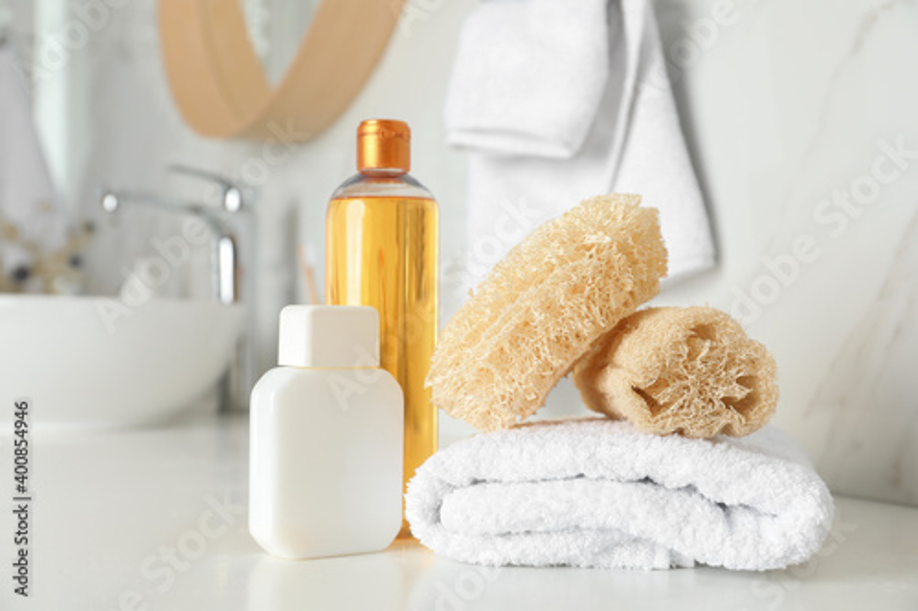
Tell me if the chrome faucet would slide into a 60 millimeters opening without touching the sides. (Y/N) Y
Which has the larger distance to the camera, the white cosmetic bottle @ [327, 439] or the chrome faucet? the chrome faucet
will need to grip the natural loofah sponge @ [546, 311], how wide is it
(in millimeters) about 65 millimeters
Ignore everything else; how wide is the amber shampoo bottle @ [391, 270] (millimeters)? about 64 millimeters
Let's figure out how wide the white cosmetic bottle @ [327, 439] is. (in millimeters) about 80 millimeters
